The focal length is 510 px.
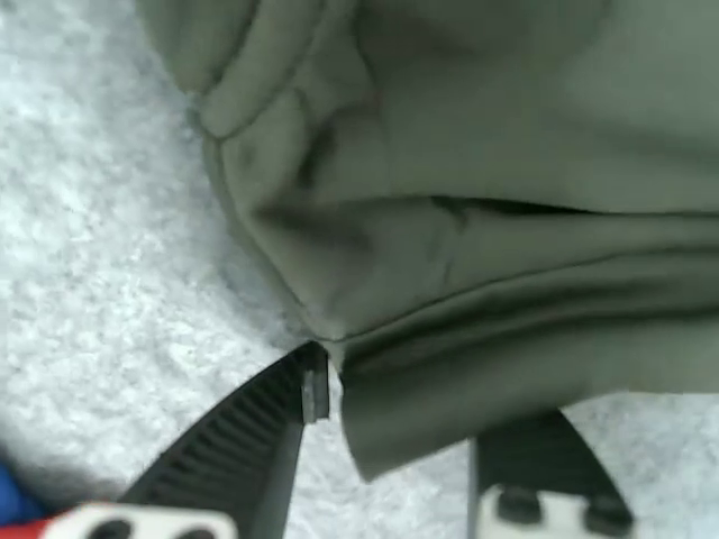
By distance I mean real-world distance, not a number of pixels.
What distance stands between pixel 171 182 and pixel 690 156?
0.101 m

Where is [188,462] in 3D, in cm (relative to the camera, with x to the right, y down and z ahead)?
(-2.9, 3.3, 8.9)

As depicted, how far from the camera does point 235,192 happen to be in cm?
9.1

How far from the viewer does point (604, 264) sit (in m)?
0.109

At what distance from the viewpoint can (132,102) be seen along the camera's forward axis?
0.092m

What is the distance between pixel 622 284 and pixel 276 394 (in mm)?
78

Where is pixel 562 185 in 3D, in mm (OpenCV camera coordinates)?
(40, -16, 98)

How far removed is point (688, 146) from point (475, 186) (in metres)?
0.041

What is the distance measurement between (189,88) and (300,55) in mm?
19

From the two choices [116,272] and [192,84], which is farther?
[116,272]

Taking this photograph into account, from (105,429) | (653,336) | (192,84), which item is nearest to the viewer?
(192,84)

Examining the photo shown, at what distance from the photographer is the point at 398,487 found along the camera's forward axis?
0.152 m

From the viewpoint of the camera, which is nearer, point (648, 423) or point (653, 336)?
point (653, 336)

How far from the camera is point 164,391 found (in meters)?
0.127

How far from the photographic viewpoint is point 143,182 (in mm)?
100

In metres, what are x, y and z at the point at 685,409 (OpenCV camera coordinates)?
(0.092, 0.039, 0.143)

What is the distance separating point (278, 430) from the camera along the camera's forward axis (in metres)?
0.099

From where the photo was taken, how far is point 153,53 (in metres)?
0.089

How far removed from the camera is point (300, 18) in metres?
0.081

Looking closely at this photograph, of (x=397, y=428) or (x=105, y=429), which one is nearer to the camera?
(x=397, y=428)

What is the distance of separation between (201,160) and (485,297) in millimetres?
65

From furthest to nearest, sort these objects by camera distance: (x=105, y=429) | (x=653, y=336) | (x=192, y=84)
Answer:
(x=105, y=429), (x=653, y=336), (x=192, y=84)

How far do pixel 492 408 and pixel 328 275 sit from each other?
4.2cm
